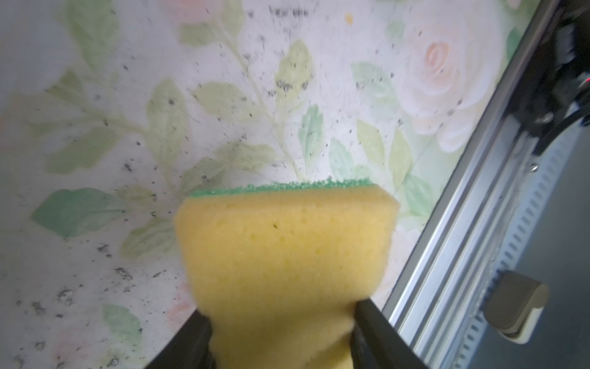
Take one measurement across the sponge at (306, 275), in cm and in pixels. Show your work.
Real span: about 6.7 cm
Endpoints: (187, 277), (383, 274)
Span in pixels = sqrt((383 - 187)^2 + (277 - 274)^2) = 196 px
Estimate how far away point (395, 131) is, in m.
0.194
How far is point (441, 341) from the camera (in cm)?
22.4
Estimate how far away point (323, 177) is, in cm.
18.0
